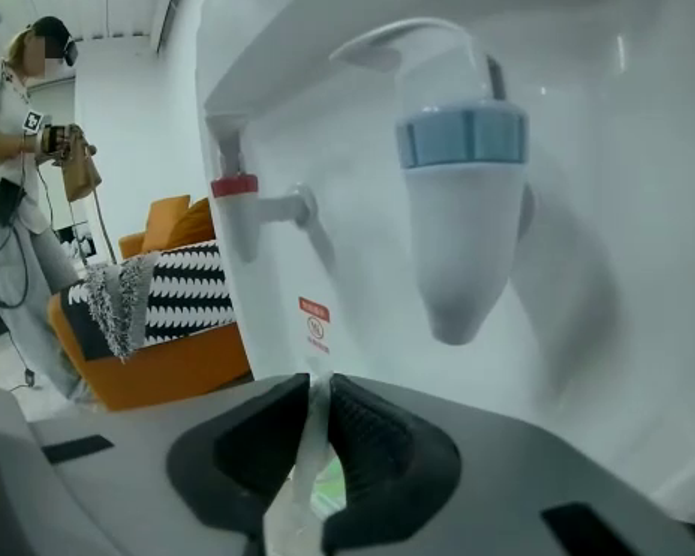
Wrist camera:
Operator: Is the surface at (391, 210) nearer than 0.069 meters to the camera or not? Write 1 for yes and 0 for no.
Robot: 0
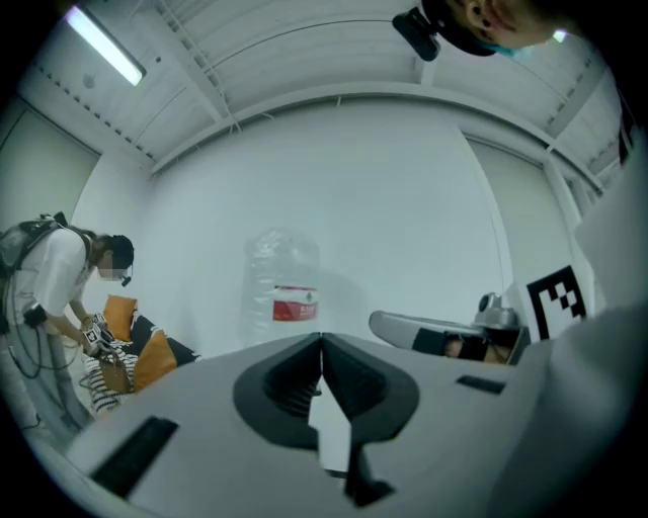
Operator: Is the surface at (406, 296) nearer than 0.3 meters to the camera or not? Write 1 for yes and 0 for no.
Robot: 0
